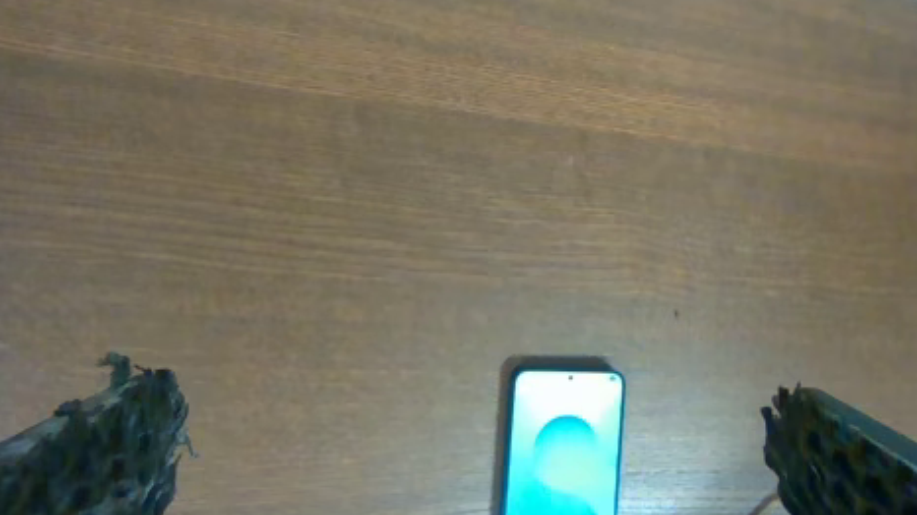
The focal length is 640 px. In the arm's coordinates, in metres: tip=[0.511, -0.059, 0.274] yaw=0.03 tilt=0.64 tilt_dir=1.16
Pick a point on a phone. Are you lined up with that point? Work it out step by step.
Phone: pixel (563, 425)
Going straight down, the gripper lands at: (333, 303)
Gap right in the image: about 0.141 m
Gap up in the image: about -0.075 m
Image right, in the arm's axes = (cos(yaw), sin(yaw)) = (cos(0.03), sin(0.03)) = (1.000, 0.030)
Image up, in the arm's axes = (-sin(yaw), cos(yaw)) = (-0.030, 1.000)
Move = gap right * image right + gap up * image up = 0.141 * (1.000, 0.030) + (-0.075) * (-0.030, 1.000) = (0.143, -0.071) m
New position = tip + move = (0.511, -0.059) + (0.143, -0.071) = (0.654, -0.130) m
Distance to move = sqrt(0.143^2 + (-0.071)^2) = 0.160 m
Lined up (within 0.02 m)? 0.160 >= 0.02, so no
